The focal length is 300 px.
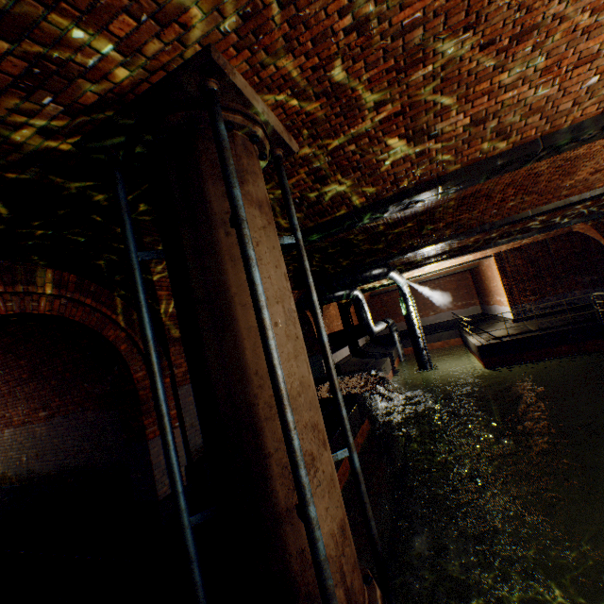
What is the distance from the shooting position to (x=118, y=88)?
2094mm

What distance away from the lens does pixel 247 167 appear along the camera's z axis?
2584mm

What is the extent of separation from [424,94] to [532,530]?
1342 centimetres

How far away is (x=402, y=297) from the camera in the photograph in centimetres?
1877

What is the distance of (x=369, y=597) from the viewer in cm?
244

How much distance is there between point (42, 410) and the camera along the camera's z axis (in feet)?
26.3

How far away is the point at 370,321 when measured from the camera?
47.1 feet

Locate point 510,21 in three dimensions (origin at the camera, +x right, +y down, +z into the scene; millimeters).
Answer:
(1684, -2272, 2443)

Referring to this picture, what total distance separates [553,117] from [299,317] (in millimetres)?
12067

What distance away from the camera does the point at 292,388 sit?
2326 mm

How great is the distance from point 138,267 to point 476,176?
4477mm

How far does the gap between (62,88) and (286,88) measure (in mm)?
1598

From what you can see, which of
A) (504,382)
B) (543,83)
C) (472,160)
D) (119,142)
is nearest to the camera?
(119,142)

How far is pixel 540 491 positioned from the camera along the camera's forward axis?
1156 cm

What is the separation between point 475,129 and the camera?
11.9 feet

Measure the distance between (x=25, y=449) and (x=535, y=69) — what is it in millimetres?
13054

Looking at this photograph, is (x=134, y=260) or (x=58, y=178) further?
(x=58, y=178)

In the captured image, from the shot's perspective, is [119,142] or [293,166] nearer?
[119,142]

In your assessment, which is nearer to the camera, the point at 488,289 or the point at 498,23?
the point at 498,23

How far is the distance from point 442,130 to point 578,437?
53.7 feet

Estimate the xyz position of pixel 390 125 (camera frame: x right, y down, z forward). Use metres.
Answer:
(0.97, -1.95, 3.33)

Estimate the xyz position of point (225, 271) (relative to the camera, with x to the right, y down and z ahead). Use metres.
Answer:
(-0.58, -0.23, 2.29)

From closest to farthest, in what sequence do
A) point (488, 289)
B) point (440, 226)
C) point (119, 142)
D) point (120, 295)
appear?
point (119, 142) < point (120, 295) < point (440, 226) < point (488, 289)
